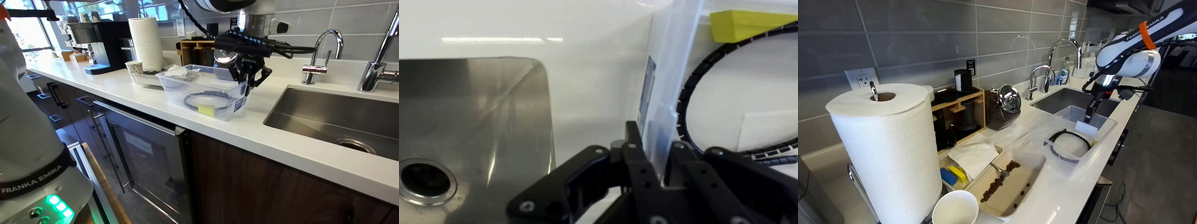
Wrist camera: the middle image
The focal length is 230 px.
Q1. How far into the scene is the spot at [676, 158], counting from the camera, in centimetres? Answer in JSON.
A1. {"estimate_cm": 11.4}

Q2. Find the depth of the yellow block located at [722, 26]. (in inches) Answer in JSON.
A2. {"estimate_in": 7.2}

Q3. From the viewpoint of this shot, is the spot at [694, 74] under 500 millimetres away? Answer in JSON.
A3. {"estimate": true}

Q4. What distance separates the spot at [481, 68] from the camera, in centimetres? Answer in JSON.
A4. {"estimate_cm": 20.4}

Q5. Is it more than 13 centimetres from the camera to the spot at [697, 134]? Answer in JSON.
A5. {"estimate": true}

